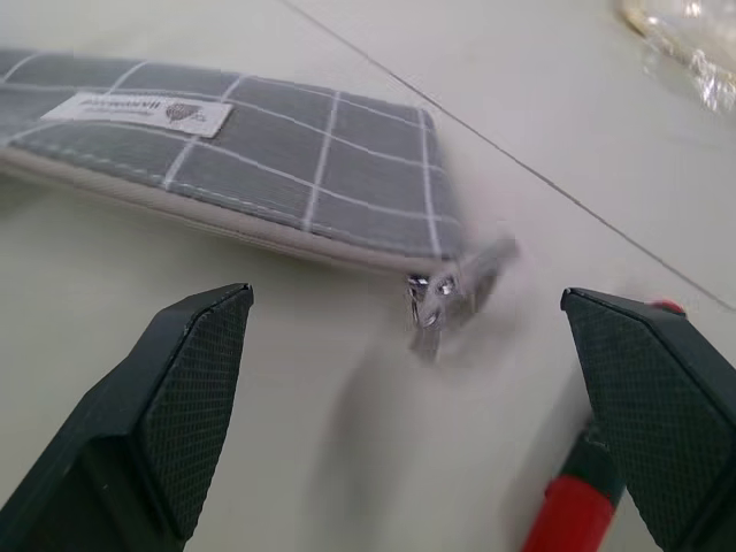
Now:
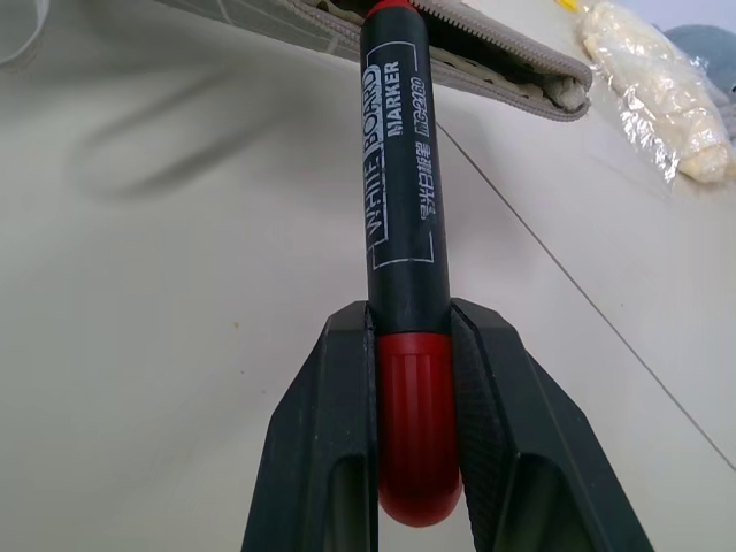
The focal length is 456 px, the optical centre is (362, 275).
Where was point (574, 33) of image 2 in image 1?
[615, 12]
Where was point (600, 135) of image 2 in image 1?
[677, 111]
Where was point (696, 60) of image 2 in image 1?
out of view
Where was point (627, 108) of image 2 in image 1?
[699, 75]
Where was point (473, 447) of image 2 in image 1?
on the gripper
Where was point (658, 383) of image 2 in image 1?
out of view
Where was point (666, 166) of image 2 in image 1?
out of view
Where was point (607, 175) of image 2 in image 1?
[699, 153]
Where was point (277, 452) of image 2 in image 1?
on the gripper
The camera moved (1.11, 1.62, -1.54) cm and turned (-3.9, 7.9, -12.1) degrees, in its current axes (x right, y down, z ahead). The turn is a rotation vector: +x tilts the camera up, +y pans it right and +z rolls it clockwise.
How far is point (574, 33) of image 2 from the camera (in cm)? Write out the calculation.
Same point in image 1: (615, 12)
Lens distortion: small
Without the rotation = (615, 12) rotated by (3.9, -7.9, 12.1) degrees = (596, 42)
Parallax in x = 596 - 574 = 22 px
Pixels from centre = 596 - 362 = 234 px
Depth = (focal length * move right - pixels from centre * move ahead) / parallax = (456 * 1.11 - 234 * (-1.54)) / 22 = (506.16 - (-360.36)) / 22 = 866.52 / 22 = 39.4 cm
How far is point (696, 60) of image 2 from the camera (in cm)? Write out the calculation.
Same point in image 1: out of view, so can't triangulate
Depth: about 38.6 cm
